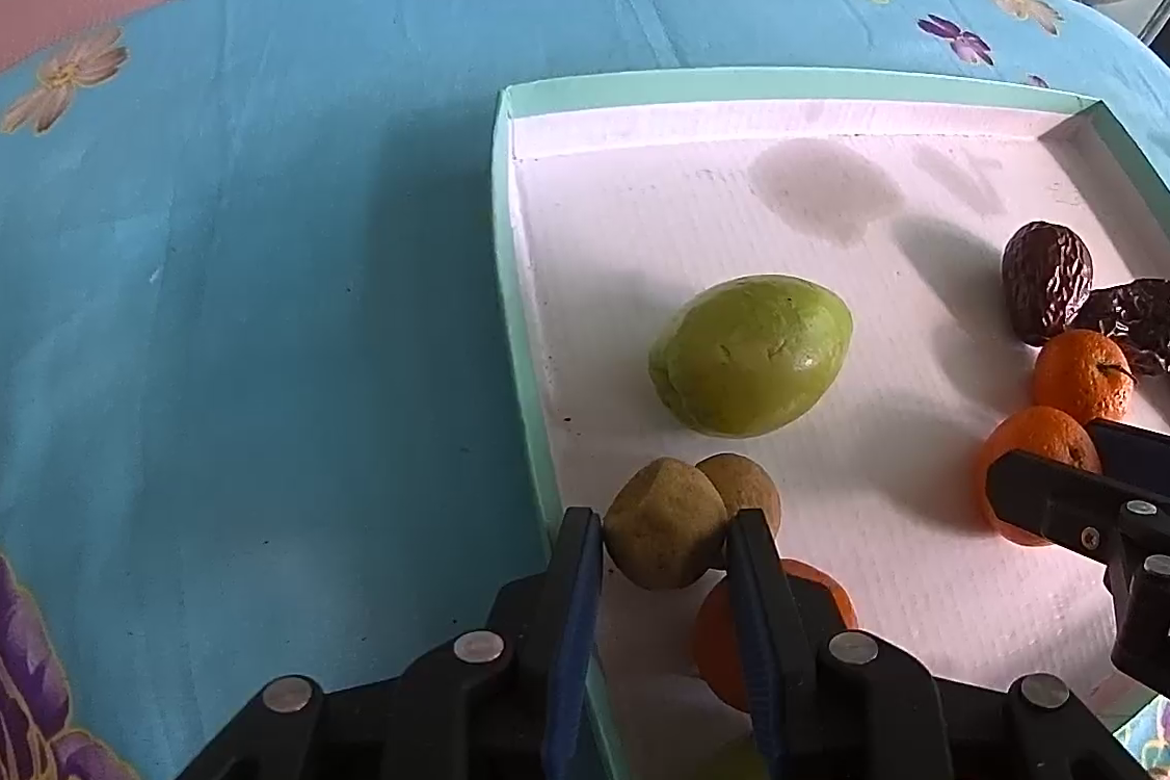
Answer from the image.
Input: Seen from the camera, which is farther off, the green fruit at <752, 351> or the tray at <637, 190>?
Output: The tray.
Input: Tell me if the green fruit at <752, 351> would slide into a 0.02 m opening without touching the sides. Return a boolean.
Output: False
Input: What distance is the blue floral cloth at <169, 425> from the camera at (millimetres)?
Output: 144 mm.
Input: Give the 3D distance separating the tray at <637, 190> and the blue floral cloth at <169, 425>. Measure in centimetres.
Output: 16.5 cm.
